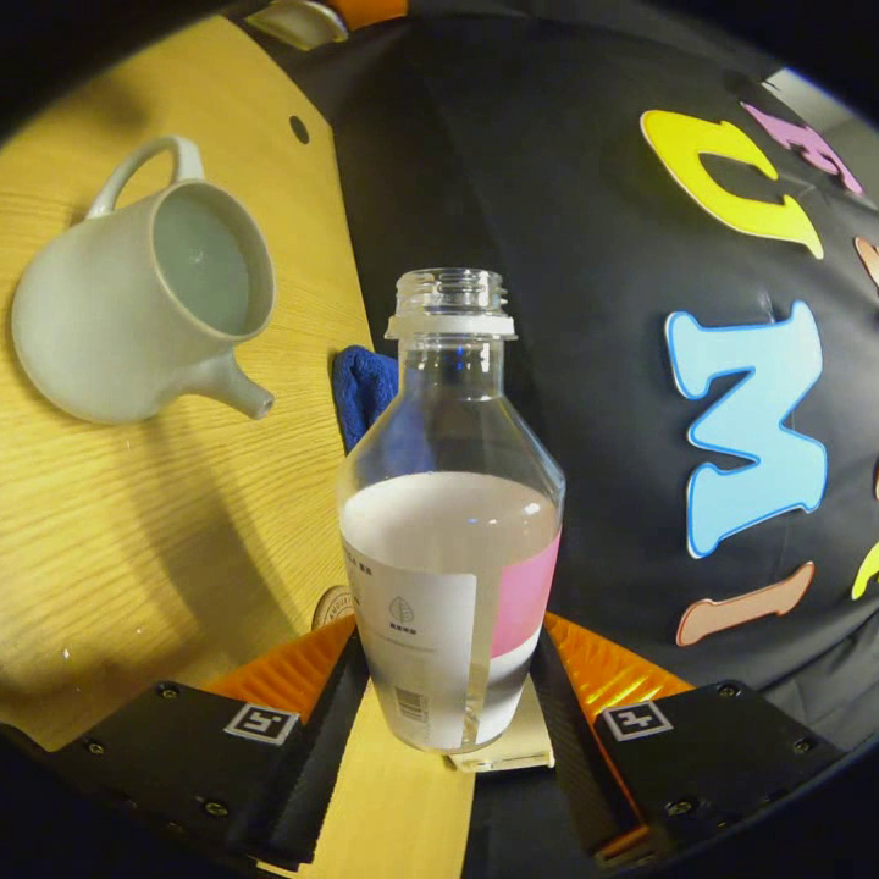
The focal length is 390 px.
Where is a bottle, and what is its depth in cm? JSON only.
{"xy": [451, 477], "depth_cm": 7.7}
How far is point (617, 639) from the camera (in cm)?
48.3
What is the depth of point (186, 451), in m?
0.162
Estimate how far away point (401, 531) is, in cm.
7.4
